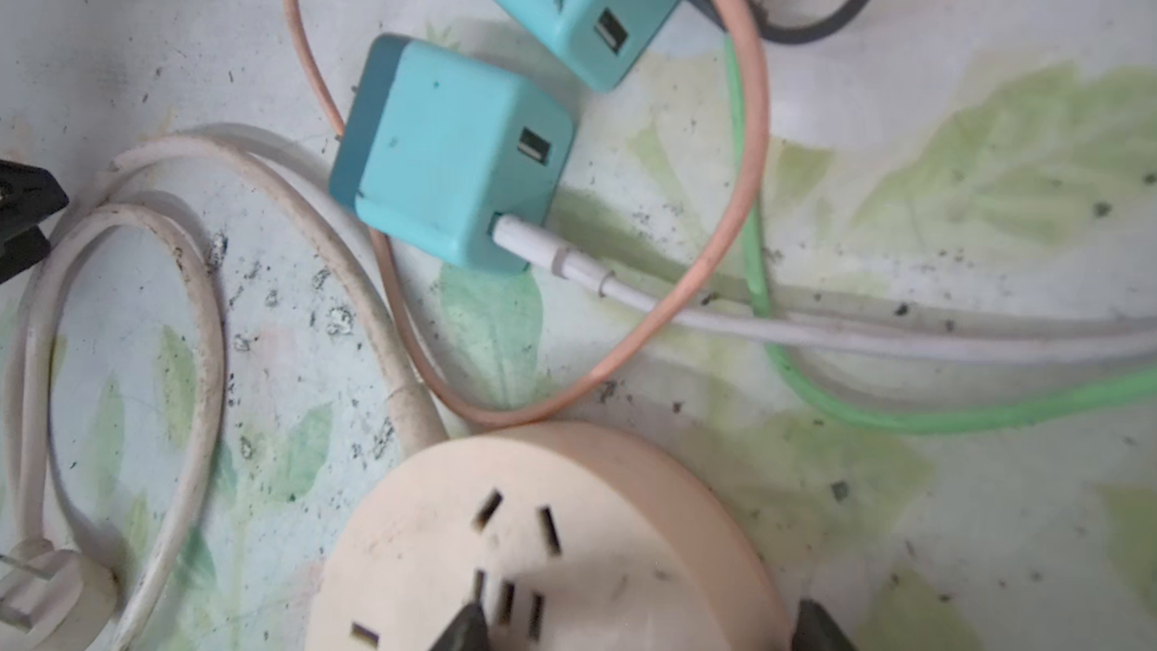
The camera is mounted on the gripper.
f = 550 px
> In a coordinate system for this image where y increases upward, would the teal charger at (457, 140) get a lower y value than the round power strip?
No.
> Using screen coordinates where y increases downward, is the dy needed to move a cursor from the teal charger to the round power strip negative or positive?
Positive.
